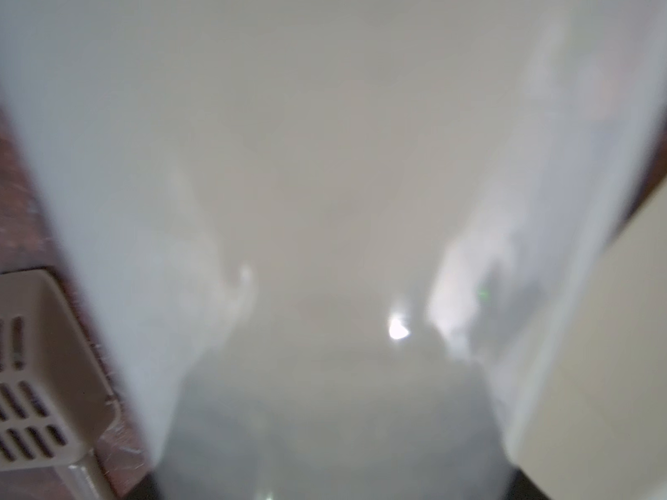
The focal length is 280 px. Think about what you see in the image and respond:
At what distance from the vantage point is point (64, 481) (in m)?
0.185

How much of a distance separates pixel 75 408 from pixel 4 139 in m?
0.118

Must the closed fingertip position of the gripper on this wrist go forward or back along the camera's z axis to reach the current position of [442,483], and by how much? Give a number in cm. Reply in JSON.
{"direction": "back", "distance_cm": 1.9}

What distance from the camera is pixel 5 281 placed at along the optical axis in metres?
0.134

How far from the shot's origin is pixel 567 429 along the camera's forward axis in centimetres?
15.5

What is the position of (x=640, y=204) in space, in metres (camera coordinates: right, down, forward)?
(0.125, -0.017, 0.113)

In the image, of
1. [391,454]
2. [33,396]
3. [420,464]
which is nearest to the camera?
[391,454]

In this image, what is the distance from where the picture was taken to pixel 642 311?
0.129m

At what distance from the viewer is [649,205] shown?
114 mm

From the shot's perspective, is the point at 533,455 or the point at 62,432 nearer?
the point at 62,432

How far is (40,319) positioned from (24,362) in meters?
0.019

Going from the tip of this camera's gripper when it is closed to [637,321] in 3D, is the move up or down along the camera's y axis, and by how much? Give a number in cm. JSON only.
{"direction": "up", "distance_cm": 1.9}

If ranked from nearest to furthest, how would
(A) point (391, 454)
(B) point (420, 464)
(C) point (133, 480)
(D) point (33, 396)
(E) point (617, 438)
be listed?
1. (A) point (391, 454)
2. (B) point (420, 464)
3. (D) point (33, 396)
4. (E) point (617, 438)
5. (C) point (133, 480)

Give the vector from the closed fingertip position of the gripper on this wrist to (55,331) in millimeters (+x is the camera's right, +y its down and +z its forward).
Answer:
(-133, -14, 39)

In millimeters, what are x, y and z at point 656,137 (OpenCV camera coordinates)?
(123, -40, 105)

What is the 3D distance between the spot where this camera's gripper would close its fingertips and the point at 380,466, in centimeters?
5.4

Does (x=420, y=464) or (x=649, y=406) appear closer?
(x=420, y=464)

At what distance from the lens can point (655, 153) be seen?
107mm

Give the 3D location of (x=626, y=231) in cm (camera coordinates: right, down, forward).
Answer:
(12.4, -0.7, 11.7)

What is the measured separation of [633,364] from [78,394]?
0.278 m

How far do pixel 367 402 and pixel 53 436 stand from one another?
156 mm

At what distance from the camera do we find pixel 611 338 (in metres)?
0.135

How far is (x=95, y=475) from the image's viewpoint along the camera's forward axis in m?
0.176

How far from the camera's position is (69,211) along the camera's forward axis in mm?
124

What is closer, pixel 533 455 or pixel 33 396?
pixel 33 396

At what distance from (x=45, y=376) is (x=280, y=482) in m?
0.134
